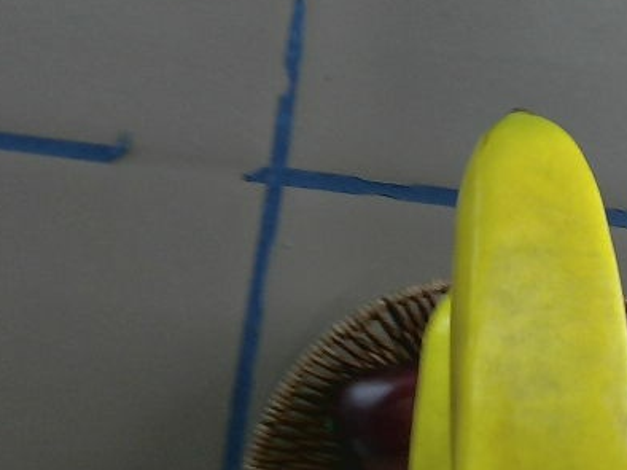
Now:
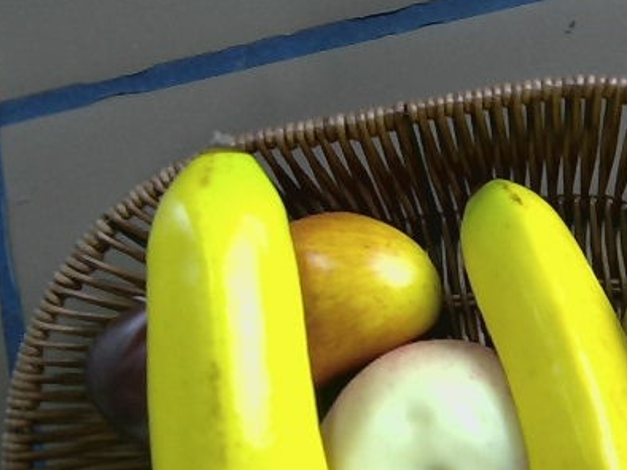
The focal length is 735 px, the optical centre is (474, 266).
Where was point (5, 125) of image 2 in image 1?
[290, 186]
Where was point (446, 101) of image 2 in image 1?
out of view
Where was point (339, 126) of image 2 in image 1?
hidden
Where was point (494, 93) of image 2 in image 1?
out of view
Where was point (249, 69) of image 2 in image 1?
hidden
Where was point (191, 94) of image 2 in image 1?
[439, 215]
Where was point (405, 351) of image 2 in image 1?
hidden
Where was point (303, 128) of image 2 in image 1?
hidden
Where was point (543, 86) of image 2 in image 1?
out of view
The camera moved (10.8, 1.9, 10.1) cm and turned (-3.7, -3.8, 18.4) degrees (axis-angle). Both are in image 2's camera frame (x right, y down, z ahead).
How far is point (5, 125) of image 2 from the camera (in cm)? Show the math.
Same point in image 1: (290, 186)
Lens distortion: small
With the camera's turn undone = (290, 186) rotated by (3.7, 3.8, -18.4) degrees = (316, 194)
Shift in x = 316 - 5 = 311 px
Pixels from centre = 316 - 474 = -158 px
Depth = (focal length × move right - pixels from centre × move ahead) / shift = (735 × 10.8 - (-158) × 10.1) / 311 = (7938 - (-1595.8)) / 311 = 9533.8 / 311 = 30.7 cm
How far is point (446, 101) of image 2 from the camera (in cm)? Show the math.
Same point in image 1: out of view, so can't triangulate
Depth ≈ 23.4 cm
